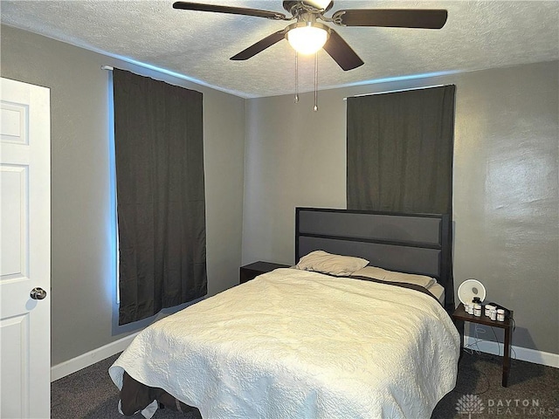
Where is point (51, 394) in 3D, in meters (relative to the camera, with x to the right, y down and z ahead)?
(-1.59, 1.29, 2.71)

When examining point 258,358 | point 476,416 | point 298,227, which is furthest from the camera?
point 298,227

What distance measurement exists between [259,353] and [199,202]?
234cm

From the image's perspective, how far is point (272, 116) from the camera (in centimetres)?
454

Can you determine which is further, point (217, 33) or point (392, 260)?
point (392, 260)

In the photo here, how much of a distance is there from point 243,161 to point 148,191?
1552mm

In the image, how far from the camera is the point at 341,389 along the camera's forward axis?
5.59ft

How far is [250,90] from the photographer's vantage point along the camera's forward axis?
4273 mm

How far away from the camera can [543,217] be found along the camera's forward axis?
3.18m

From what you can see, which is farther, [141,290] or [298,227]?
[298,227]

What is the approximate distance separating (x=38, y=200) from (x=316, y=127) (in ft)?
9.46

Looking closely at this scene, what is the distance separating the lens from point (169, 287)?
3729 mm

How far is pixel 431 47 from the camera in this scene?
2857 millimetres

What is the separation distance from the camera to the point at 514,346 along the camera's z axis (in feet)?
11.0

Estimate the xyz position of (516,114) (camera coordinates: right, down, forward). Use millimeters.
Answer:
(1982, -792, 3242)

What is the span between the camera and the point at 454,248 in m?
3.55

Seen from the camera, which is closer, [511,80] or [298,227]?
[511,80]

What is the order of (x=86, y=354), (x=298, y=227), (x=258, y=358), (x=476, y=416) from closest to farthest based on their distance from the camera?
(x=258, y=358), (x=476, y=416), (x=86, y=354), (x=298, y=227)

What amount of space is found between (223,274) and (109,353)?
1.53m

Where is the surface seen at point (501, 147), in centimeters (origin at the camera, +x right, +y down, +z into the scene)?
(190, -53, 331)

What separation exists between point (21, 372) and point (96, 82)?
2161mm

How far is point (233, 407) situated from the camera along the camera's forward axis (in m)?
1.94

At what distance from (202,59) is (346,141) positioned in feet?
5.47
